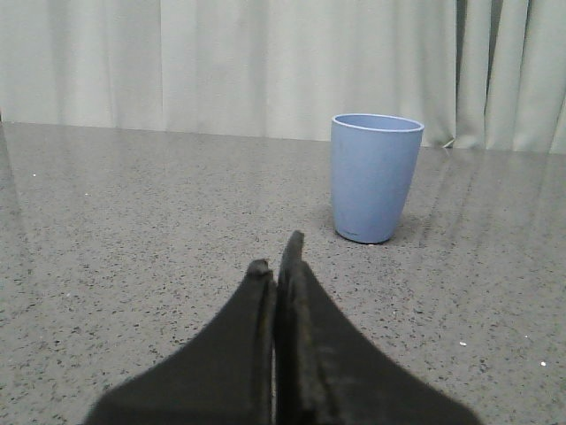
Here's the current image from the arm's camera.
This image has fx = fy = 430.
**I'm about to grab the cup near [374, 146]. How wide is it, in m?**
0.066 m

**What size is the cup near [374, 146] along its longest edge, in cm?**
12.2 cm or so.

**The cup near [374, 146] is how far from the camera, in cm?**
I'd estimate 34.5 cm.

